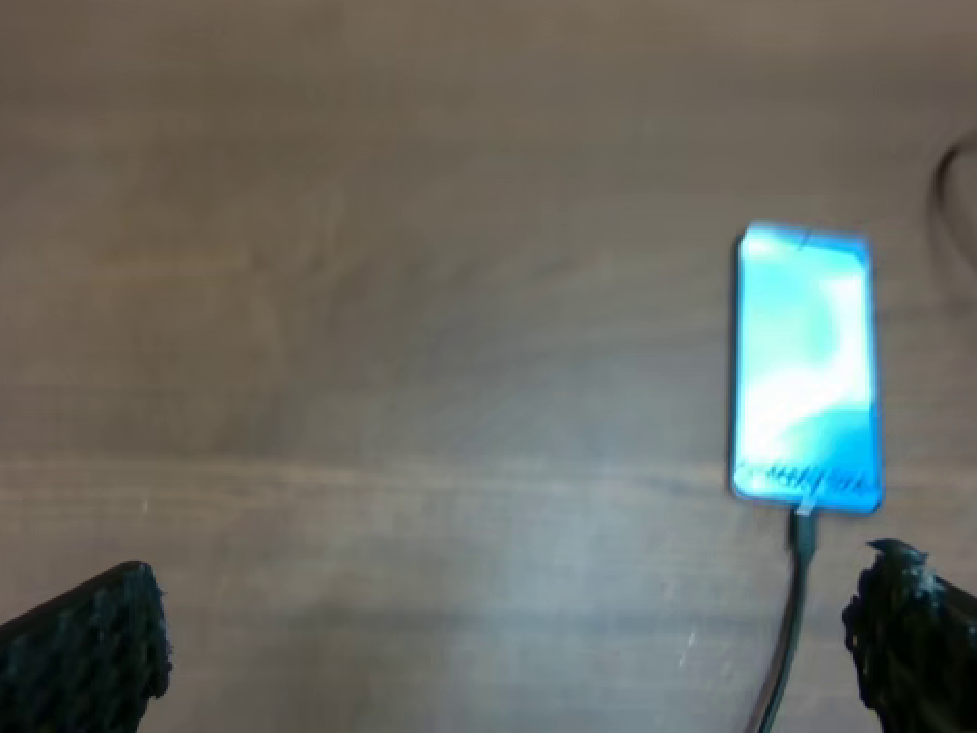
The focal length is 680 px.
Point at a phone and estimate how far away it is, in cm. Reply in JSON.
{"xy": [807, 453], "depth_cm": 34.5}
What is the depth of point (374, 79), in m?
0.445
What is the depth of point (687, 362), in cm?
37.2
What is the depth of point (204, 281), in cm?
38.5
